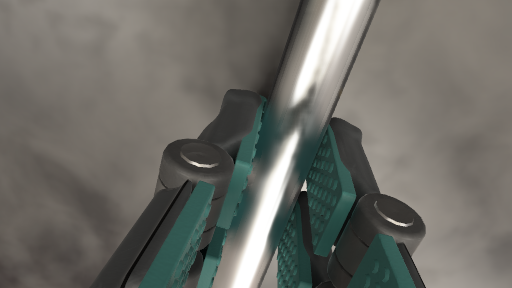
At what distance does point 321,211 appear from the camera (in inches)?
4.32

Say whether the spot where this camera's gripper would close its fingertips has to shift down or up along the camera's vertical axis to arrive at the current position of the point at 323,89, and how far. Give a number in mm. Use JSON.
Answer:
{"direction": "up", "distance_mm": 32}

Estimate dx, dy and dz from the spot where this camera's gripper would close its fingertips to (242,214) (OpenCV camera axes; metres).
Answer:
(-0.009, 0.006, 0.005)

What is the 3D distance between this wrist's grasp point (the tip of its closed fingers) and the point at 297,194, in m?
0.010

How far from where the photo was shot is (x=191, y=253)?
0.077m

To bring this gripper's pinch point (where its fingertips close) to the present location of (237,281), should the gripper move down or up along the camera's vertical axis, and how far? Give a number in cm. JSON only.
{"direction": "down", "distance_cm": 3.2}

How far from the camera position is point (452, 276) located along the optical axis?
0.212 m

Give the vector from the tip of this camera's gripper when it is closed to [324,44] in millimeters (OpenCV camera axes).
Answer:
(13, -42, -24)

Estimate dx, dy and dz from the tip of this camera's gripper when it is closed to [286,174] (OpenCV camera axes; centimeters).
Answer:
(0.5, -0.7, -0.6)

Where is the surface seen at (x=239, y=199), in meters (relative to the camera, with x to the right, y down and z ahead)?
(-0.004, 0.014, 0.104)

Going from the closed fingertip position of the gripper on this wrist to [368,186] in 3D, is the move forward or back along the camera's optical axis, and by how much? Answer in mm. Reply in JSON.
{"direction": "back", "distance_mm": 30}

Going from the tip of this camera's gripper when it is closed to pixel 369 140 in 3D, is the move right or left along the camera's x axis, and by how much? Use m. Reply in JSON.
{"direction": "right", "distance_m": 0.044}

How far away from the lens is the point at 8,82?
18.3 cm

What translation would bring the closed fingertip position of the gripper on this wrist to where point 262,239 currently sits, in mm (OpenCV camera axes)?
(-2, 15, 6)

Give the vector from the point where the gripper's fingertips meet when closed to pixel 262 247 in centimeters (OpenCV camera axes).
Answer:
(-0.2, 1.8, 0.8)

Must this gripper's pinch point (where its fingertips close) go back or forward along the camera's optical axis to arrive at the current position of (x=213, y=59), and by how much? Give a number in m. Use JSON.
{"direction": "forward", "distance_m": 0.037}

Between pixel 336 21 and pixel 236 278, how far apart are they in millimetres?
92

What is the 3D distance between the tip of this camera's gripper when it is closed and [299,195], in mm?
18
